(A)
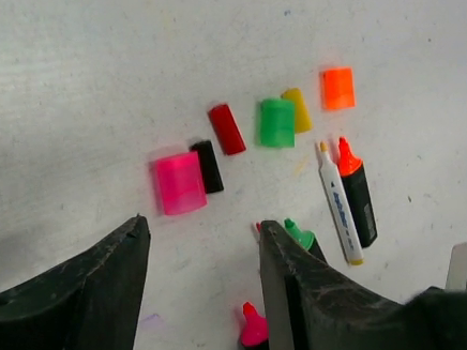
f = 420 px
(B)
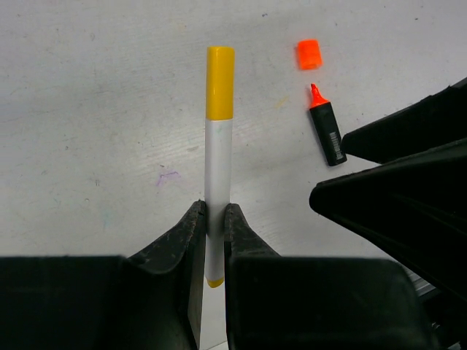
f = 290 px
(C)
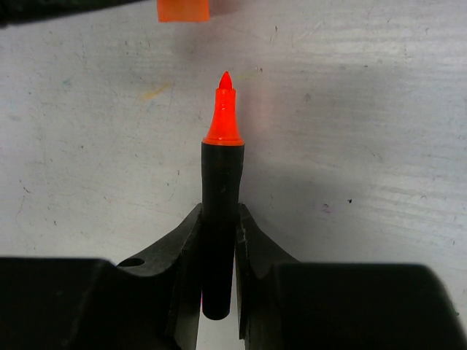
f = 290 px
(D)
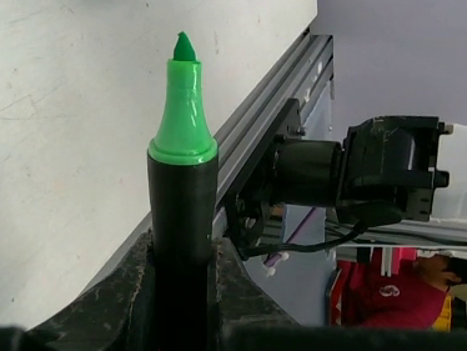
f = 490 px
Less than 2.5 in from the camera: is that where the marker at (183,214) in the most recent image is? No.
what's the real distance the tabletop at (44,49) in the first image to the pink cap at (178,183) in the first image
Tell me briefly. roughly 3.6 in
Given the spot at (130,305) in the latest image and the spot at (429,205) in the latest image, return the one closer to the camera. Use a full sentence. The spot at (130,305) in the latest image is the nearer one.
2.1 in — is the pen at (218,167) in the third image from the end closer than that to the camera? No.
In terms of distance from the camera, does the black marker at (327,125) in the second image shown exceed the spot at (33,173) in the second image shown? Yes.
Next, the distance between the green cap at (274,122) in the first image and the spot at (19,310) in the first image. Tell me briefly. Around 8.7 in, point to point.
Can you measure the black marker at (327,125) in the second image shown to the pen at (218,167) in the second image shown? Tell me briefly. Approximately 9.5 in.
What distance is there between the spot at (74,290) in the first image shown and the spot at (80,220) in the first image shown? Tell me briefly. Around 4.9 in, point to point.
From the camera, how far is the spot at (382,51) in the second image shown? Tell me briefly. It's roughly 14.8 in from the lens.
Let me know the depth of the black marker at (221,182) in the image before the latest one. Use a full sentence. The camera is 4.5 in from the black marker at (221,182) in the image before the latest one.
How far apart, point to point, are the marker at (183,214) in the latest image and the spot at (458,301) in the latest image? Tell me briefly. It's about 116.7 in.
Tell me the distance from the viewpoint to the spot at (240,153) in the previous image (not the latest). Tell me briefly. 4.6 in from the camera.
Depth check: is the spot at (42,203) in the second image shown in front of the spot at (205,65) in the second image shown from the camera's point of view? Yes.
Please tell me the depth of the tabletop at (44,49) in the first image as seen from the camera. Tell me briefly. Estimated at 7.3 in.
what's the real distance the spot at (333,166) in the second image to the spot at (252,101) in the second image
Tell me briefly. They're about 4.8 in apart.
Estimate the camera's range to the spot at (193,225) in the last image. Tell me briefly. About 4.5 in.
